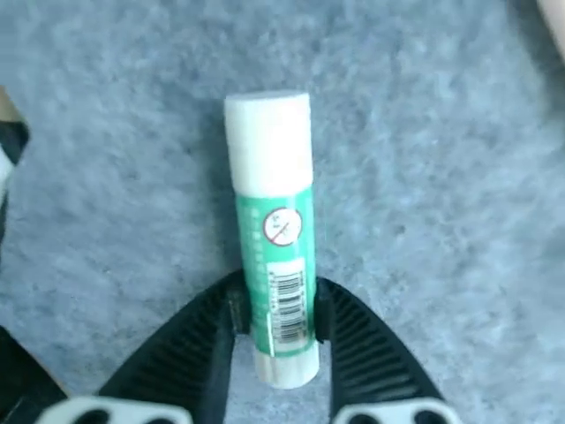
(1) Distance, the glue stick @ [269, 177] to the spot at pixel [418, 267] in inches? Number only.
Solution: 2.2
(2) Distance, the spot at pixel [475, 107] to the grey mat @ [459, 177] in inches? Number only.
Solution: 0.7
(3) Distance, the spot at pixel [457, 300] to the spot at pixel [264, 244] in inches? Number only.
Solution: 2.5
